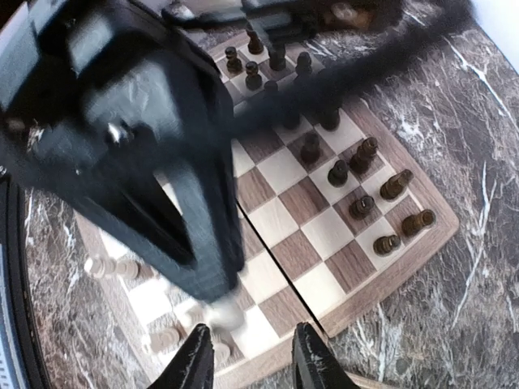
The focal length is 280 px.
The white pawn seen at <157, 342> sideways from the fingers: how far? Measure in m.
Approximately 0.065 m to the left.
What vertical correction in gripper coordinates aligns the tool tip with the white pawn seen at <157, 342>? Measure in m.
Go 0.076 m down.
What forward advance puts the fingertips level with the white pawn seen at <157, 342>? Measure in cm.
Looks like 4.3 cm.
